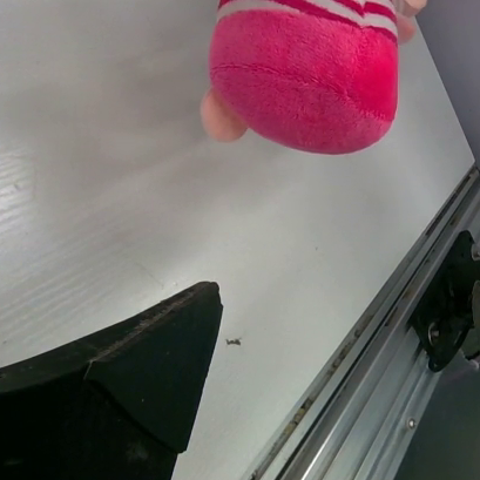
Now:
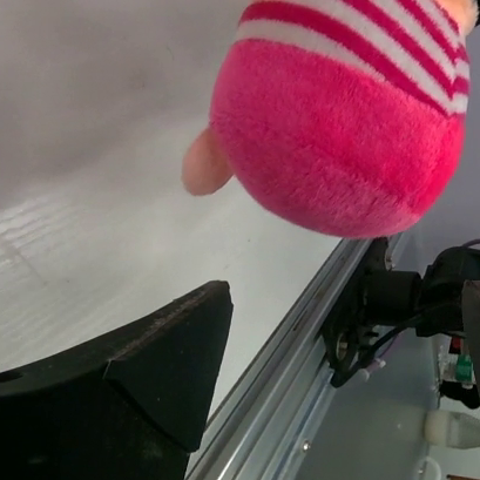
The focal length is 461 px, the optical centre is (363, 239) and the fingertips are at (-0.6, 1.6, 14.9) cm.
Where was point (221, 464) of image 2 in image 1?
[321, 441]
